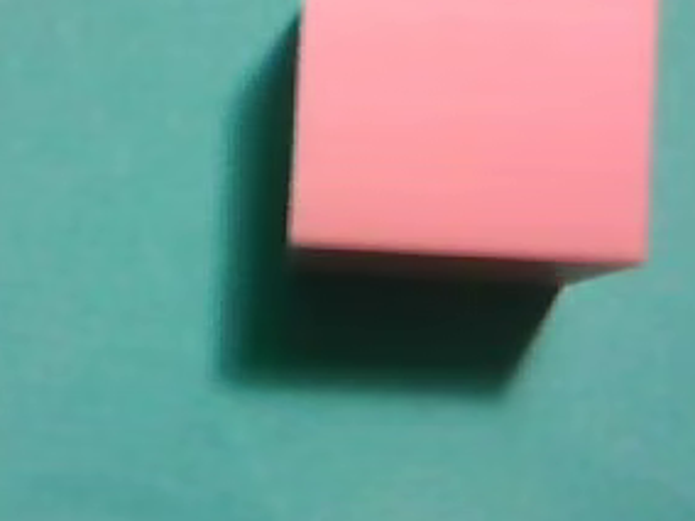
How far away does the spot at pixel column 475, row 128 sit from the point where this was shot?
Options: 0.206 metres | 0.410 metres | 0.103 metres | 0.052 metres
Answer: 0.103 metres
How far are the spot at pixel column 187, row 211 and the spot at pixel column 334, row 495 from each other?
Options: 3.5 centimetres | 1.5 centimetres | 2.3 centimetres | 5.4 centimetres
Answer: 3.5 centimetres
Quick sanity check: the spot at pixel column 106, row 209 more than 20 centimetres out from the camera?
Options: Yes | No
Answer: No
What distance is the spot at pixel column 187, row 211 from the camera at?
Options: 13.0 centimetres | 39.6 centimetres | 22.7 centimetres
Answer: 13.0 centimetres
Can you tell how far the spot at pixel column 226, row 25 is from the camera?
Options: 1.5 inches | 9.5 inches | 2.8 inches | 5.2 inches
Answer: 5.2 inches
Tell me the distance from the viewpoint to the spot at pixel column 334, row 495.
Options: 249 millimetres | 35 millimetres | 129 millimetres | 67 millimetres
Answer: 129 millimetres
